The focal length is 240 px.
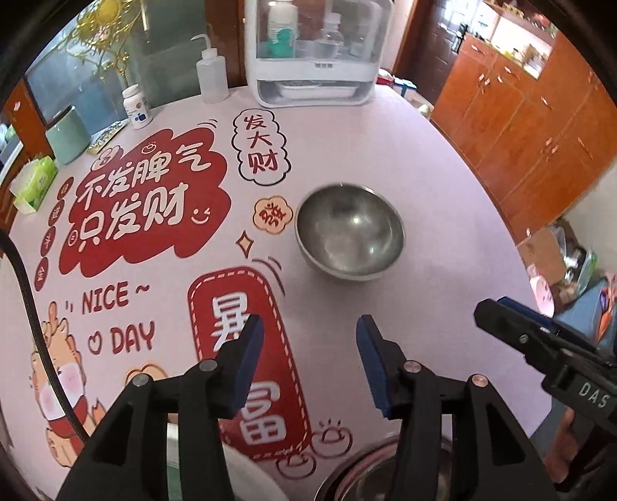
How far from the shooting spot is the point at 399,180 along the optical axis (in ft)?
1.100

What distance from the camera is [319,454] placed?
0.584 ft

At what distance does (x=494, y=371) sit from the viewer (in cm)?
22.0

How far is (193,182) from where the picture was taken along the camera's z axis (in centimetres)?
30.1

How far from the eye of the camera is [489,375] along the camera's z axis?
21.7 centimetres

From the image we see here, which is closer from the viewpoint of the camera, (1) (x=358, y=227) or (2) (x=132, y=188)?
(1) (x=358, y=227)

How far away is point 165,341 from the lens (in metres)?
0.211

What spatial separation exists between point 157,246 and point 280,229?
0.158m

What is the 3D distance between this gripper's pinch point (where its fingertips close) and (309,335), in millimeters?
108

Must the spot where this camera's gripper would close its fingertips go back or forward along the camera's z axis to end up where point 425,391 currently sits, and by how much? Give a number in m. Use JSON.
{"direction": "back", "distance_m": 0.069}

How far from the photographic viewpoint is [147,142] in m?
0.341

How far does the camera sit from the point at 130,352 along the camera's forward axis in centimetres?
19.8

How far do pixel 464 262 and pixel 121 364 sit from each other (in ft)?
1.520

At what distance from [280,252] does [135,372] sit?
0.729ft

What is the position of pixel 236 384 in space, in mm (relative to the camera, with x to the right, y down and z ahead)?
(-25, 43, 73)

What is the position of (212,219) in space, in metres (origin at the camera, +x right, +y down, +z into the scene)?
(-0.118, -0.052, 0.277)

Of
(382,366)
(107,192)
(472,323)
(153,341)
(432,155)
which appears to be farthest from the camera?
(432,155)

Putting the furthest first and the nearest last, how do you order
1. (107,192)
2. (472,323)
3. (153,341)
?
(107,192) → (472,323) → (153,341)

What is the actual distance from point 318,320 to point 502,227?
381mm

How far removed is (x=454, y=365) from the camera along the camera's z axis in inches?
8.83

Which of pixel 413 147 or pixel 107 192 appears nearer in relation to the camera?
pixel 107 192

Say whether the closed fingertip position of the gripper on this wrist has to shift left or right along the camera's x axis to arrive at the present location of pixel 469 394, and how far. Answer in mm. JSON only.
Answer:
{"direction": "right", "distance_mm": 57}

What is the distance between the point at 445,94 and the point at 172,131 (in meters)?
2.087

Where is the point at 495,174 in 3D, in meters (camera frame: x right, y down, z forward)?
(1.370, -0.636, 1.230)

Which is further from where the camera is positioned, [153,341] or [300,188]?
[300,188]

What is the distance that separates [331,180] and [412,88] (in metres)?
2.497

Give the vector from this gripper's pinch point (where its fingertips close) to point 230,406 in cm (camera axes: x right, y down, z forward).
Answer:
(-2.4, 1.2, -6.8)
